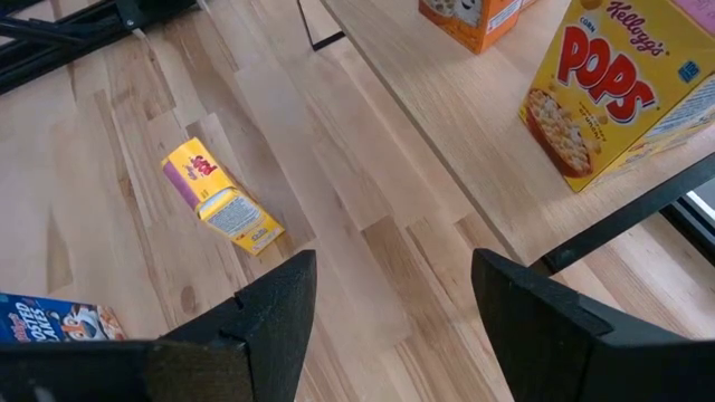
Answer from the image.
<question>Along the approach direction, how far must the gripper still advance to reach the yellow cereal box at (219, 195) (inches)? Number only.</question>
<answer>7.1</answer>
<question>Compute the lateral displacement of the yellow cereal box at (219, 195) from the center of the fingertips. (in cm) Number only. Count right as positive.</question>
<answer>-12.8</answer>
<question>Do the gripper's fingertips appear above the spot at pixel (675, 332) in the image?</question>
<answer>yes</answer>
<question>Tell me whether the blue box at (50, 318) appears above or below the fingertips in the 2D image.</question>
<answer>below</answer>
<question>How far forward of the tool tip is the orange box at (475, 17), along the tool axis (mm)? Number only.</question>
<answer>201</answer>
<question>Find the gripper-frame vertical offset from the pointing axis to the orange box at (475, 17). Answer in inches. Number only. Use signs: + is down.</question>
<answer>-3.5</answer>
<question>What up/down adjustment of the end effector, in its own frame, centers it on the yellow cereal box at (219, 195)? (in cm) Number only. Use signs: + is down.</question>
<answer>4.3</answer>
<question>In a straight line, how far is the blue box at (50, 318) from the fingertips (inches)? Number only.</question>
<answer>14.3</answer>
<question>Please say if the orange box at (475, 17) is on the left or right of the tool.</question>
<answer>right</answer>
